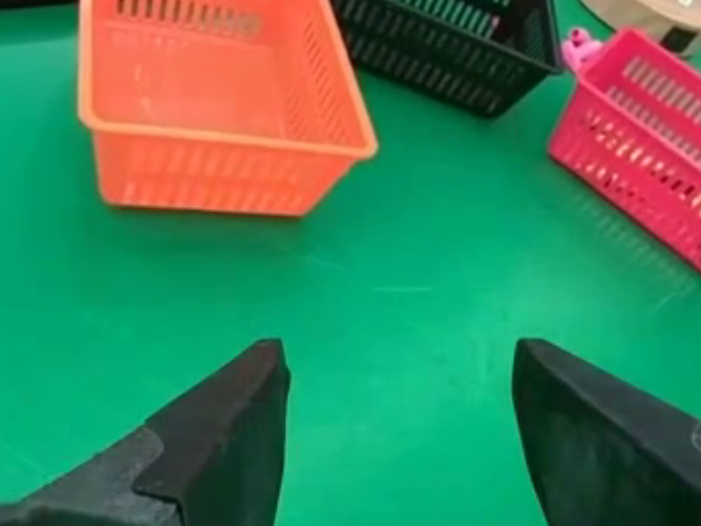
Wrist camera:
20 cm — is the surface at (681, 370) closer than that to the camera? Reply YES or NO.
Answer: NO
